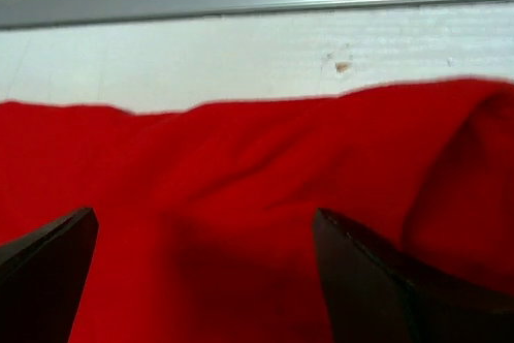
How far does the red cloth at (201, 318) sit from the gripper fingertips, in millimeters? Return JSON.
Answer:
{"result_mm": 47}
